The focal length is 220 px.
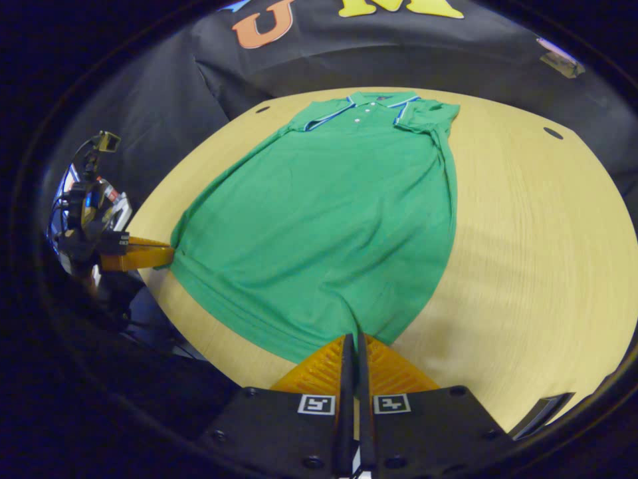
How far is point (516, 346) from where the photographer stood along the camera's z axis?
0.087 meters

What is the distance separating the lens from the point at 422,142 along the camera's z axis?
0.246 m

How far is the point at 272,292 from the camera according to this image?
0.184 meters

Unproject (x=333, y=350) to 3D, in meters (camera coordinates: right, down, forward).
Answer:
(0.006, 0.076, 0.113)

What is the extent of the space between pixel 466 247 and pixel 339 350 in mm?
137

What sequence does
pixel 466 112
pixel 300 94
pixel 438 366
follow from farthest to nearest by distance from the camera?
pixel 300 94, pixel 466 112, pixel 438 366

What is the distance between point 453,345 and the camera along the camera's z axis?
111mm

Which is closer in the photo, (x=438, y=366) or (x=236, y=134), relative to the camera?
(x=438, y=366)

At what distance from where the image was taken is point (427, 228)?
170 mm

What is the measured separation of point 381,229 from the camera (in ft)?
0.601

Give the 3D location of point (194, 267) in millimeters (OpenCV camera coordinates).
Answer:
(-158, 38, 234)

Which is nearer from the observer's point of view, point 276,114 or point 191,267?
point 191,267

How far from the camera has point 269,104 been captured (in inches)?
25.30

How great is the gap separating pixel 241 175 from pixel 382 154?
224 millimetres

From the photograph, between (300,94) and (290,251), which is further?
(300,94)

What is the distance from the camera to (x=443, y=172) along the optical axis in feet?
0.661

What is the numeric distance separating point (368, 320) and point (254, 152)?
36.4 cm

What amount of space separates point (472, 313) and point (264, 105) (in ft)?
2.986

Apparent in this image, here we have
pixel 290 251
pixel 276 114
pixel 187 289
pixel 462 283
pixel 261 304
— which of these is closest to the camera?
pixel 462 283

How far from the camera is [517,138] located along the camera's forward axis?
0.676ft

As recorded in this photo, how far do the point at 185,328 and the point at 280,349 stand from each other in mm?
137

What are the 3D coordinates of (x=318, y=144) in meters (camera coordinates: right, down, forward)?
(-0.007, -0.173, 0.313)

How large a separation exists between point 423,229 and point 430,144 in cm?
16.8
